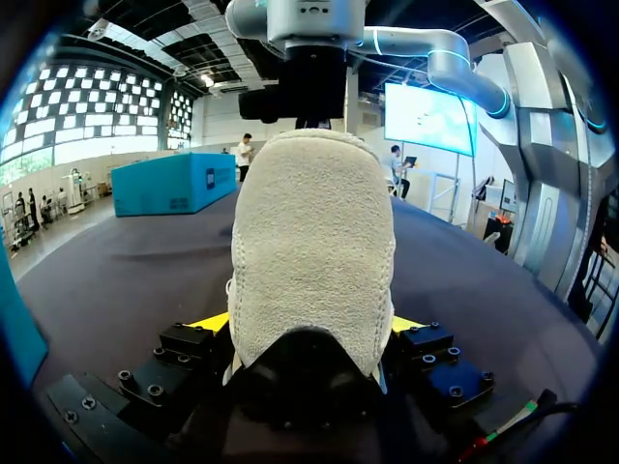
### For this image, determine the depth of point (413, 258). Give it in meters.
0.256 meters

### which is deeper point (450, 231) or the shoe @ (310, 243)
Point (450, 231)

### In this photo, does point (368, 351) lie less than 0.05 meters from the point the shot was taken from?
Nope

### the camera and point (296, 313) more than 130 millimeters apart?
Nope

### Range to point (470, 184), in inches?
95.3 inches

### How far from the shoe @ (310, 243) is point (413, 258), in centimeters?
23.4 centimeters

